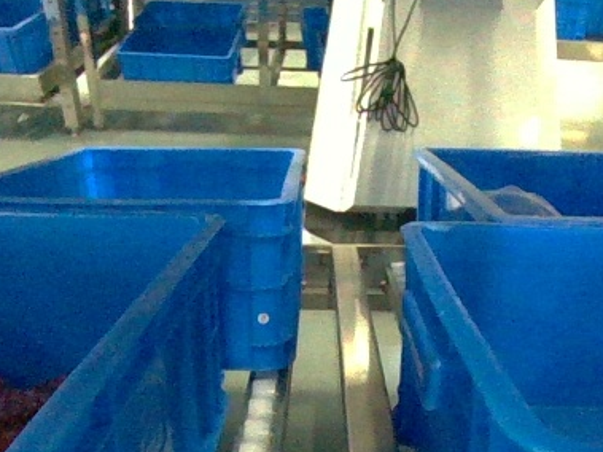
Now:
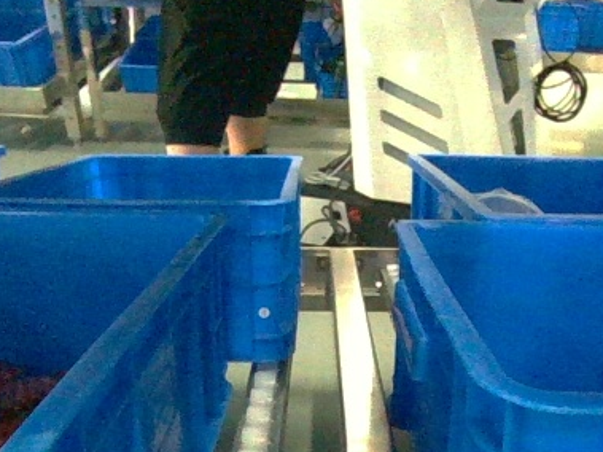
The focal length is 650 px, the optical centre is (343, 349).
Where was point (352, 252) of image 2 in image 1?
[355, 249]
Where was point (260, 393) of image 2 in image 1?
[259, 404]
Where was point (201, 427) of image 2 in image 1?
[195, 445]
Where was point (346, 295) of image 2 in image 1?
[349, 296]
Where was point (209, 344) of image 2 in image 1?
[203, 355]
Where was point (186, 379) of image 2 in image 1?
[178, 398]
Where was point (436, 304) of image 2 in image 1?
[449, 323]
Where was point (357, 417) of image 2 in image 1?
[360, 434]
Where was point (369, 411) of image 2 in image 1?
[375, 426]
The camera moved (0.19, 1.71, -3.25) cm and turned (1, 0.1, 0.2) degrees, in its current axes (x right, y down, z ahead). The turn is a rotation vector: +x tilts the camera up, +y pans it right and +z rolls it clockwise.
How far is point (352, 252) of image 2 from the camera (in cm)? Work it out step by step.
Same point in image 1: (355, 249)
Lens distortion: small
Without the rotation = (355, 249) rotated by (-1, -0.1, -0.2) degrees = (354, 261)
Parallax in y = 261 - 252 = 9 px, too small to triangulate
Depth ≈ 92.7 cm
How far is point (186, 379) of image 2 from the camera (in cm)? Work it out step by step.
Same point in image 1: (178, 398)
Lens distortion: small
Without the rotation = (178, 398) rotated by (-1, -0.1, -0.2) degrees = (177, 410)
Parallax in y = 410 - 379 = 31 px
Pixels from centre = 410 - 349 = 61 px
Depth = (focal length * move down - pixels from centre * move ahead) / parallax = (650 * 1.71 - 61 * (-3.25)) / 31 = (1111.5 - (-198.25)) / 31 = 1309.75 / 31 = 42.2 cm
